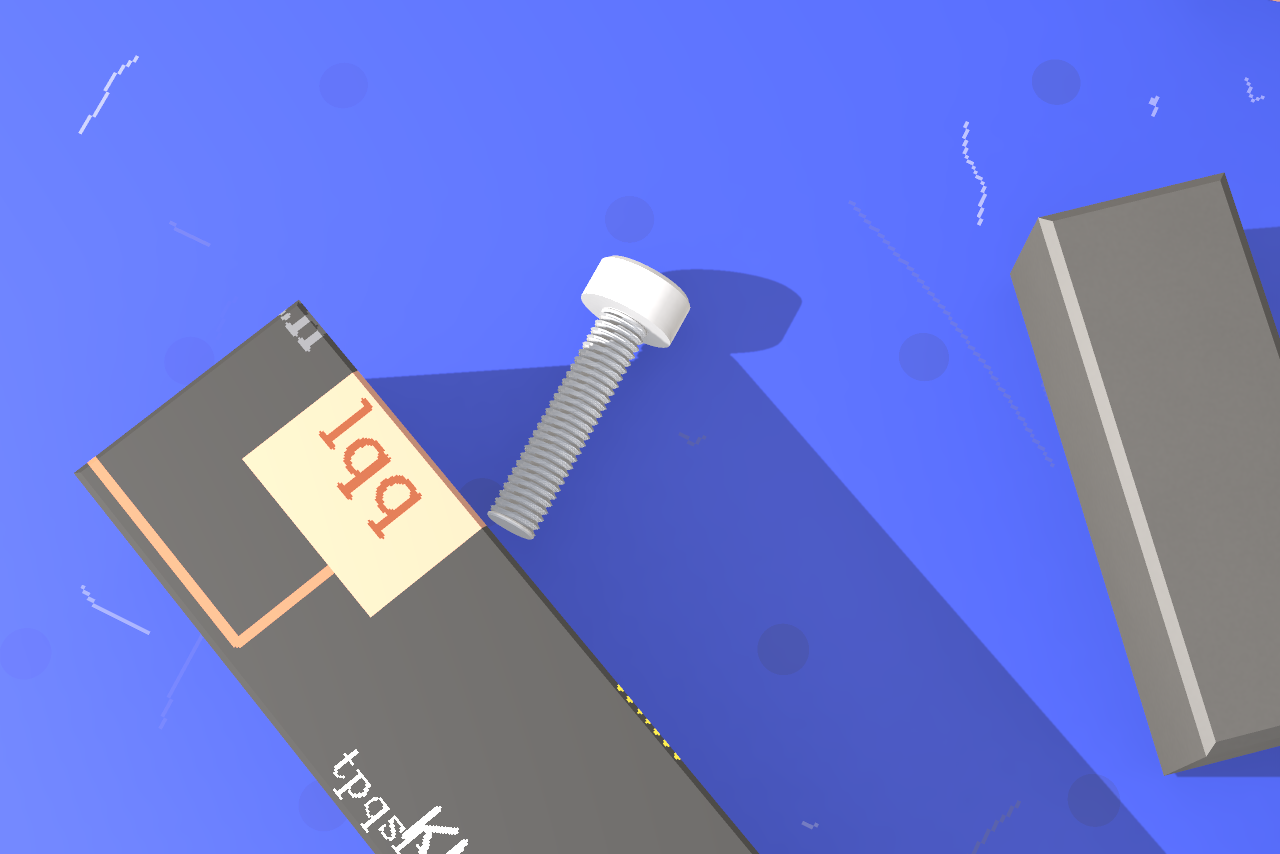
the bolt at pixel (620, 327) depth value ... 34.9 centimeters
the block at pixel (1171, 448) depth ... 32.6 centimeters
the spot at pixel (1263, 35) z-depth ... 37.2 centimeters
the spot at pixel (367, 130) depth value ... 36.7 centimeters
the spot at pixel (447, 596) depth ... 30.7 centimeters
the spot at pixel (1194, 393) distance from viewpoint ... 32.7 centimeters
